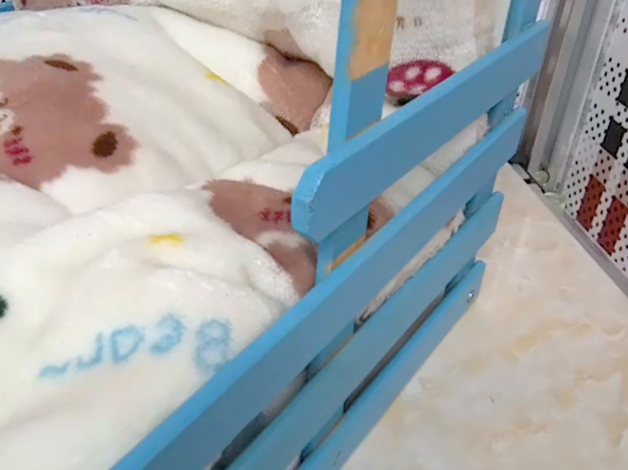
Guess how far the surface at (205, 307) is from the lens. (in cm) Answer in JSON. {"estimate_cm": 16.6}
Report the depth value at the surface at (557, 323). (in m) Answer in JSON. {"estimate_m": 0.336}
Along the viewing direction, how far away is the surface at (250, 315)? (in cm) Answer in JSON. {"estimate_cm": 17.1}
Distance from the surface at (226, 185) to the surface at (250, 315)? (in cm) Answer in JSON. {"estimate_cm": 6.6}
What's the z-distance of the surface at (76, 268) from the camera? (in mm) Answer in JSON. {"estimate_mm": 177}
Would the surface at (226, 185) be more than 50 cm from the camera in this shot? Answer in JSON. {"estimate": false}
